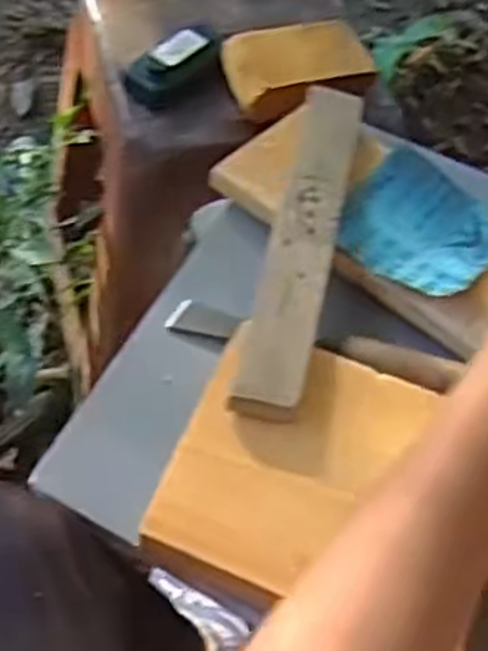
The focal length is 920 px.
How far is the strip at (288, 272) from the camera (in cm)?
63.7
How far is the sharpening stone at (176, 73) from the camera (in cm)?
79.2
